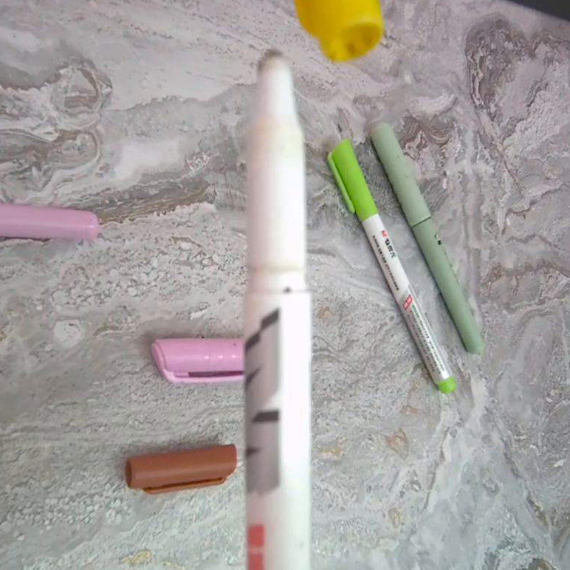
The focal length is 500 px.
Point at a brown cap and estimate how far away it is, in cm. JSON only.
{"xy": [182, 469], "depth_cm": 19.0}
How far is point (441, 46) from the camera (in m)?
0.355
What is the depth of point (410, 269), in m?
0.290
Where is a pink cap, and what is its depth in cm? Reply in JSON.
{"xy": [196, 362], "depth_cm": 20.2}
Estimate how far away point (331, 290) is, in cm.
25.7
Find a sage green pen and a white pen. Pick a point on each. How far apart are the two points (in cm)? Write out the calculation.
Sage green pen: pixel (399, 167), depth ≈ 28.9 cm
White pen: pixel (275, 303), depth ≈ 7.0 cm
Gap across the image ≈ 10.9 cm
Depth gap = 28.9 - 7.0 = 21.9 cm
Distance = √(gap across the image² + depth gap²) = √(10.9² + 21.9²) = 24.5 cm
